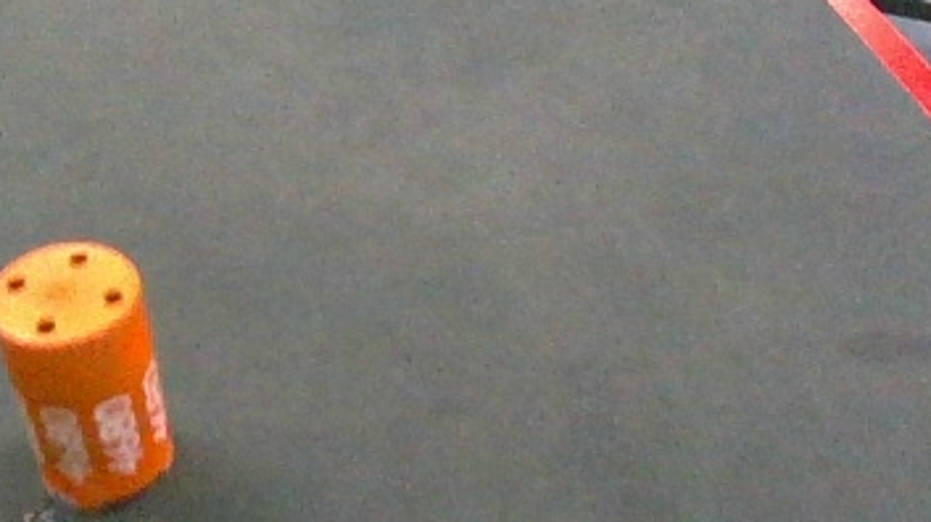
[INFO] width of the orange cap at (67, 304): 4.0 centimetres
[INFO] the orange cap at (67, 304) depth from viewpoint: 30.7 centimetres
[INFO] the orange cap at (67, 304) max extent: 8.4 centimetres
